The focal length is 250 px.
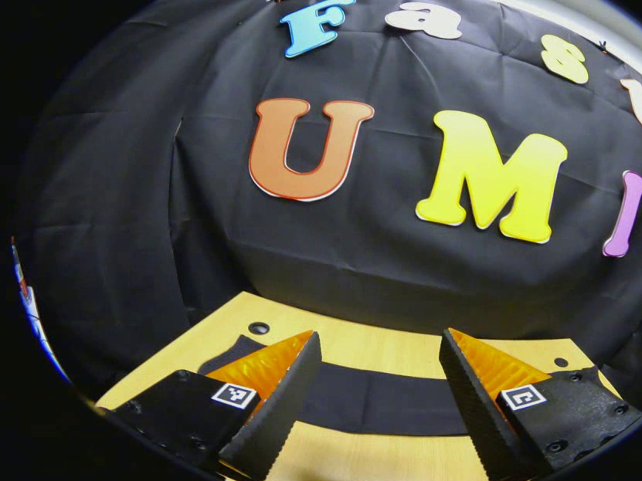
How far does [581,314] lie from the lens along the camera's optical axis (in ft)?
1.31

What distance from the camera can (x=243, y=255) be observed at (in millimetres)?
683

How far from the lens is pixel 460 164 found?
1.437 ft

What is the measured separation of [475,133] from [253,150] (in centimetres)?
54.7

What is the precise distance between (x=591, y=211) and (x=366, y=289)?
2.117 feet

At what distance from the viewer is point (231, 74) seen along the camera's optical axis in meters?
0.55

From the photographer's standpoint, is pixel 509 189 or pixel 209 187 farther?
pixel 209 187

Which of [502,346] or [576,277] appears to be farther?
[502,346]

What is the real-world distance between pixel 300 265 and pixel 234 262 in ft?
0.76

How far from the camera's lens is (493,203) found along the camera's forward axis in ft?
1.42

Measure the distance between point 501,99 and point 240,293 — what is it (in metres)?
0.94

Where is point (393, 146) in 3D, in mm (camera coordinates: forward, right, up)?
(491, 150, 238)

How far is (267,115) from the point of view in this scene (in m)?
0.58

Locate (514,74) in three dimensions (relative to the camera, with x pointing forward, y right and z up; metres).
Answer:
(0.332, 0.432, 0.482)

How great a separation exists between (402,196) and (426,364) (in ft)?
1.51

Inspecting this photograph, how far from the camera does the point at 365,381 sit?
1.433ft

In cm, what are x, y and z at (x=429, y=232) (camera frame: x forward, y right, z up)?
(49.7, 23.3, 1.9)

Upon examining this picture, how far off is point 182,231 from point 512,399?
0.84 m

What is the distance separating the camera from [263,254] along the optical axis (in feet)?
2.15

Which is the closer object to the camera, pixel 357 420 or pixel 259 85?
pixel 357 420

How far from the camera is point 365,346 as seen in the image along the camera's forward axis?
0.56m
